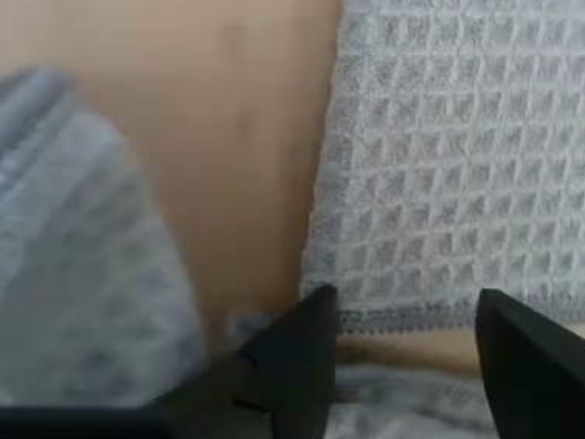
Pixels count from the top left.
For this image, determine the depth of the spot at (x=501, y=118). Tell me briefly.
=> Approximately 10.7 cm.
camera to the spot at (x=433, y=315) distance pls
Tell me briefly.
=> Estimated at 11.3 cm.
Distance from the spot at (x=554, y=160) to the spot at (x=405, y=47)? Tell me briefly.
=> 4.5 cm or so.
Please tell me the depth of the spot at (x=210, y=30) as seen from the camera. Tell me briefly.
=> I'd say 9.5 cm.
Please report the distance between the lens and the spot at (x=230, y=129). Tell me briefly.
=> I'd estimate 9.9 cm.
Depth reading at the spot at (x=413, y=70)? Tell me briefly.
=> Estimated at 10.1 cm.
